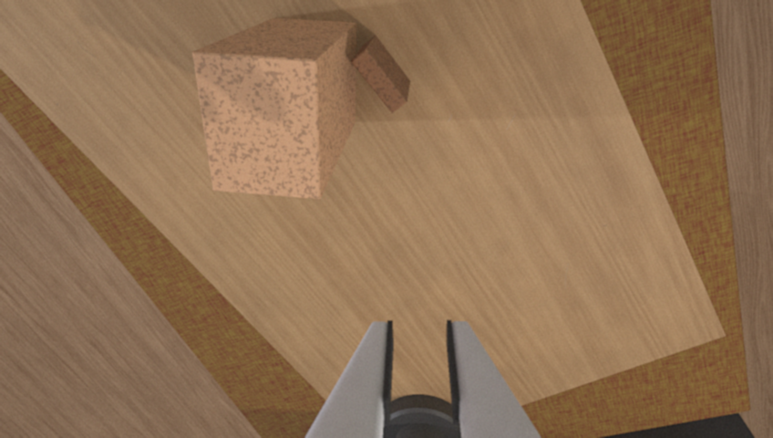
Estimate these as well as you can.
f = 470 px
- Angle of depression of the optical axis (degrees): 60
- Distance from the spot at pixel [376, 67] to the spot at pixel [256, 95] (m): 0.086
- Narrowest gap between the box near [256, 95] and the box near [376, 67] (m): 0.004
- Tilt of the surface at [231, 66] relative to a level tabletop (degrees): 0
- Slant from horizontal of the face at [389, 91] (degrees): 1
